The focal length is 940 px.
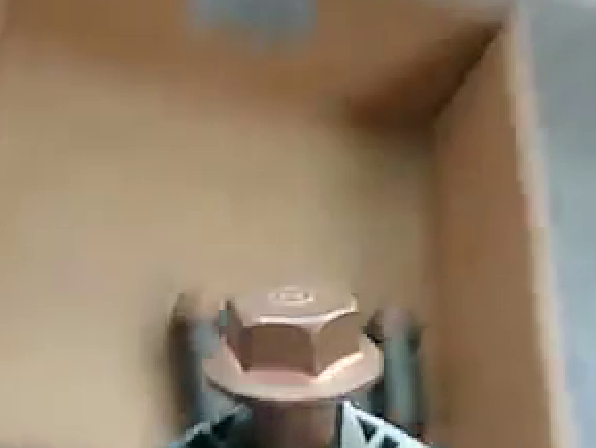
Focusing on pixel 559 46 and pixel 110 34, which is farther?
pixel 559 46

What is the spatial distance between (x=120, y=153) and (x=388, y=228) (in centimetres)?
10.4

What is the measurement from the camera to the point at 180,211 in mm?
320

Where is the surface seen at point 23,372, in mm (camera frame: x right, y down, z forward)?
(-79, 43, 268)

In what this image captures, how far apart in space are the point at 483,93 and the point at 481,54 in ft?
0.07

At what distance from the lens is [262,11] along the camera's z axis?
34.1 cm

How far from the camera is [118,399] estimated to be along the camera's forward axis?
0.906ft

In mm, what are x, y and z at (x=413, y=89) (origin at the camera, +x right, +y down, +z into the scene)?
(46, -53, 376)

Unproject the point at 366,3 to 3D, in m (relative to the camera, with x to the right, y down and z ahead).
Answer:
(0.024, -0.079, 0.342)

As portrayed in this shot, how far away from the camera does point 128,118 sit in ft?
1.09

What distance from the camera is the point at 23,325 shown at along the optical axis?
0.28 m

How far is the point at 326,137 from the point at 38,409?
16.0 centimetres

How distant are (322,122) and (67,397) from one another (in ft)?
0.51

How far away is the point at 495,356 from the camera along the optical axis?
0.29 meters

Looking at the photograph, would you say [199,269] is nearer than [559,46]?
Yes

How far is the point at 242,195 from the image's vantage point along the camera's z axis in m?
0.34

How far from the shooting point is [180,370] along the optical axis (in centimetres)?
28.7

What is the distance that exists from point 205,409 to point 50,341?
5.0 centimetres

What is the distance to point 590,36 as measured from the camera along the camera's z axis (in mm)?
477

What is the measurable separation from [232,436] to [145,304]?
183 mm
